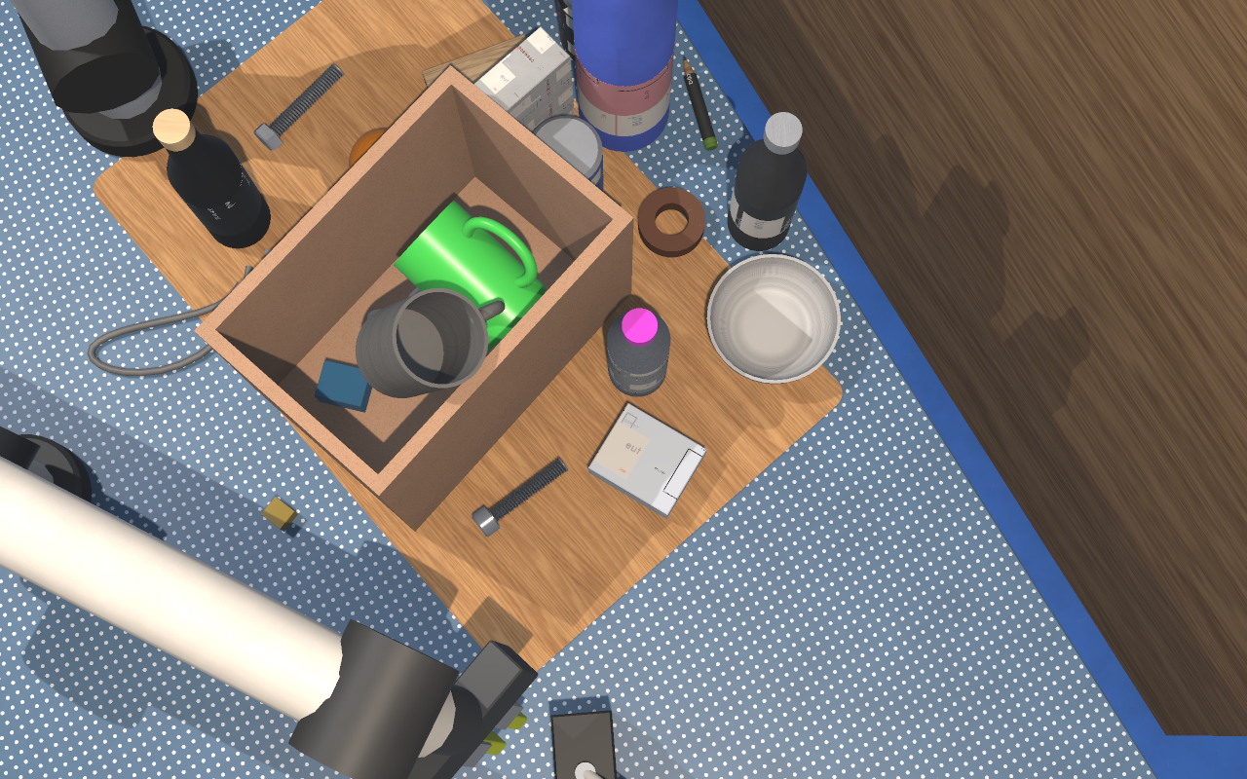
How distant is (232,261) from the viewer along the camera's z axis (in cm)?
147.2

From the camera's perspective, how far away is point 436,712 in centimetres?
103.1

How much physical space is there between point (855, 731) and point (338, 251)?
2.032 ft

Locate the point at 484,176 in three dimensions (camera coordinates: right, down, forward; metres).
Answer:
(-0.130, -0.200, 1.459)

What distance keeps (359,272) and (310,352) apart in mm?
97

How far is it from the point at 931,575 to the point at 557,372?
15.32 inches

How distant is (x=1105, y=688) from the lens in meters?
2.06

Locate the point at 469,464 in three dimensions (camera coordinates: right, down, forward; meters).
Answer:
(-0.140, 0.068, 1.405)

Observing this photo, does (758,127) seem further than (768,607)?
Yes

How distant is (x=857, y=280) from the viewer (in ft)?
7.15

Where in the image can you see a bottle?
[212,182]

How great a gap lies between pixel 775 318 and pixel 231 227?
1.667 ft

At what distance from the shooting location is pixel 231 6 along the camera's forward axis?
153.0 centimetres

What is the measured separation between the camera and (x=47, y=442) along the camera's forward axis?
55.12 inches

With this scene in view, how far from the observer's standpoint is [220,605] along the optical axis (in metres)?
1.01

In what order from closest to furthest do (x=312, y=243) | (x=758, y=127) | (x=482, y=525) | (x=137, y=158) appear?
(x=312, y=243) < (x=482, y=525) < (x=137, y=158) < (x=758, y=127)

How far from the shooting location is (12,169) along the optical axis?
4.896ft

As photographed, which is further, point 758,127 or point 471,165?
point 758,127
